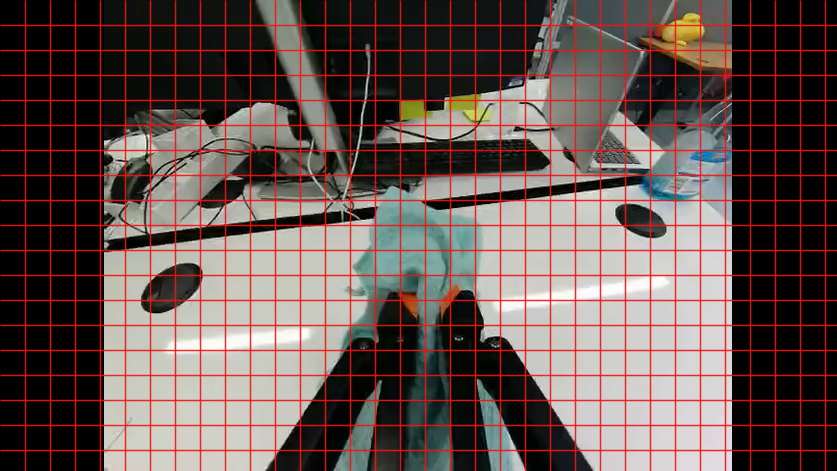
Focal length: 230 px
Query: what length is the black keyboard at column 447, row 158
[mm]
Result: Best guess, 418 mm.
